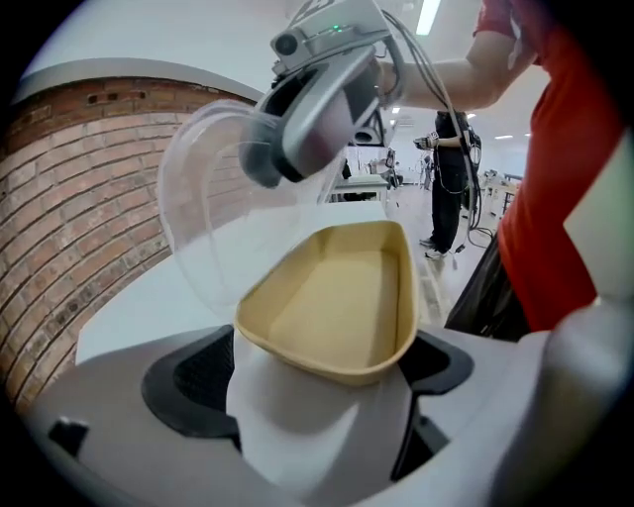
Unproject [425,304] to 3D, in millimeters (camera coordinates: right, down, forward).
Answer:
(849, 391, 994)

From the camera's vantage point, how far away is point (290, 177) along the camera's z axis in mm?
87

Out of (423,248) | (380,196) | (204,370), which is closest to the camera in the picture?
(204,370)

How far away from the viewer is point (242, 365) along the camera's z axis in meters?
0.111

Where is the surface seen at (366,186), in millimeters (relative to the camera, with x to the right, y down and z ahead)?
(442, -617, 1251)

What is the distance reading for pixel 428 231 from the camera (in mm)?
1810

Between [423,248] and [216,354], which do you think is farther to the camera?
[423,248]

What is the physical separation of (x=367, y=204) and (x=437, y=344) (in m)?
0.513

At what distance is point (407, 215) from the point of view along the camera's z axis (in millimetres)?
2328

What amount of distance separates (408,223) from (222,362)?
255.0 centimetres

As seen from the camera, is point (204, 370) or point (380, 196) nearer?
point (204, 370)

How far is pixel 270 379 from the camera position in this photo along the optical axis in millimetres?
100

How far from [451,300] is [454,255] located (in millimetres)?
713

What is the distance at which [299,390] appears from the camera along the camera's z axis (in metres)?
0.092

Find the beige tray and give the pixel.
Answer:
[338,296]

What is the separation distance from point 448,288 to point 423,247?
2.206 ft

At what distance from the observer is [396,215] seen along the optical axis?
7.822ft

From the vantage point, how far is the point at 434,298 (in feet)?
3.310
